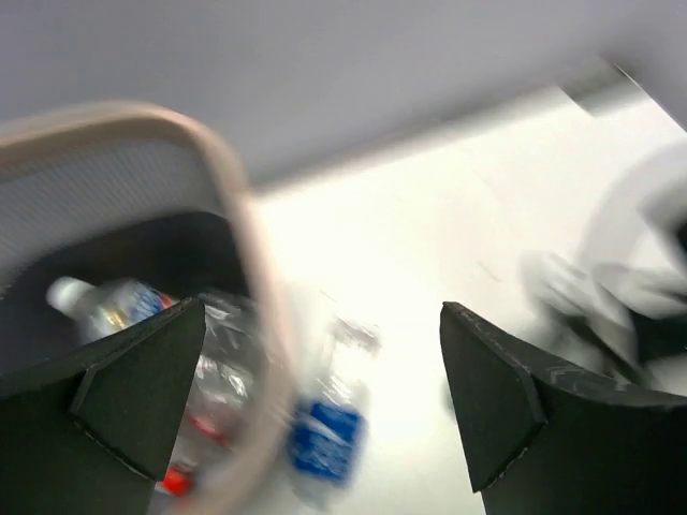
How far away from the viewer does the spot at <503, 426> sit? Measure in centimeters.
9.2

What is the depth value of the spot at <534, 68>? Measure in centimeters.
62.2

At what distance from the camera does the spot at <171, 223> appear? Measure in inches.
14.3

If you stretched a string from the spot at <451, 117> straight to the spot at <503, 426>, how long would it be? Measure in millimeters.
629

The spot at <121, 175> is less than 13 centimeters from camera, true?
no

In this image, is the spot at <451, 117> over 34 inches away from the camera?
no

